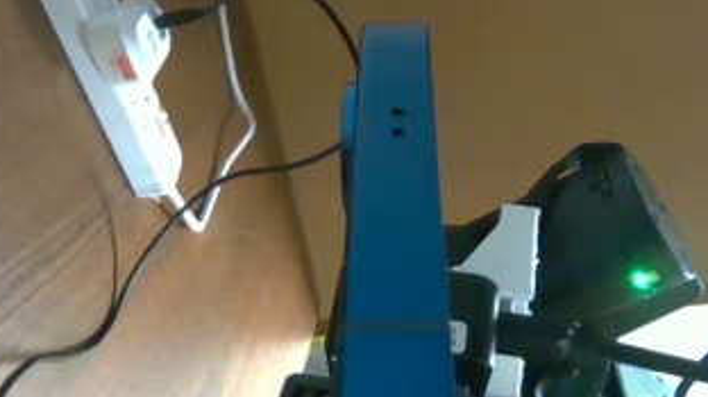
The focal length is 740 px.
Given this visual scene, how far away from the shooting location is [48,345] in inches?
17.84

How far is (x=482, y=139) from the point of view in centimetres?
94.8

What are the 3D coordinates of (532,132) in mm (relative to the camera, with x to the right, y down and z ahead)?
(230, -85, 935)

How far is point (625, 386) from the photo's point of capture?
34.5 centimetres

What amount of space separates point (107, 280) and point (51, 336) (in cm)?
7.8

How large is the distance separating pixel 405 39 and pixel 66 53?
437mm

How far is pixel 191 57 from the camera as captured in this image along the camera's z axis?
738 millimetres

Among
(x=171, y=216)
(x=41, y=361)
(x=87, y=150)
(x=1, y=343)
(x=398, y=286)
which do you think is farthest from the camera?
(x=171, y=216)

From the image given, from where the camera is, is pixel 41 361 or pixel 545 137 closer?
pixel 41 361

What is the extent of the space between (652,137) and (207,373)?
610 mm

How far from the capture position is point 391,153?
0.356 feet

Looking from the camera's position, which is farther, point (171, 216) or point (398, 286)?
point (171, 216)

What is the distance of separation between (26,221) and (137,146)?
0.416 ft

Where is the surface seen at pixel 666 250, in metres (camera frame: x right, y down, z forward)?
(0.111, 0.019, 0.256)

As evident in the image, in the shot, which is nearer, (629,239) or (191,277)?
(629,239)

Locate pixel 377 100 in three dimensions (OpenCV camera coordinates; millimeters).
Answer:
(4, -16, 118)

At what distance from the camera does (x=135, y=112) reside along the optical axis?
54.8 cm

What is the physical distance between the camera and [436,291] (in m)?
0.089

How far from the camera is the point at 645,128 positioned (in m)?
0.910

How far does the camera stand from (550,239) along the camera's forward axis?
0.279 meters

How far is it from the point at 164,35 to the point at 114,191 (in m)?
0.120

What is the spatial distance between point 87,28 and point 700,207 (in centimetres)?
78.1

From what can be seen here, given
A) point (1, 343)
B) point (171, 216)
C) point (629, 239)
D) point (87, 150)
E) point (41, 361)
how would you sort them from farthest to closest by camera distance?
point (171, 216) → point (87, 150) → point (41, 361) → point (1, 343) → point (629, 239)
